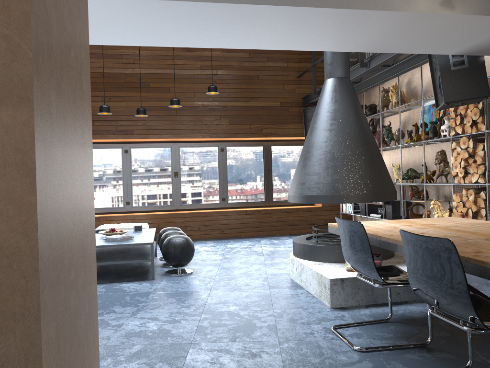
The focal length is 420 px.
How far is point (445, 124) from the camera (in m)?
5.415
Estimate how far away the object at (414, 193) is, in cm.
614.2
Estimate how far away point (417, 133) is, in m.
5.950
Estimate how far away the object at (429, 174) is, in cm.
586.4
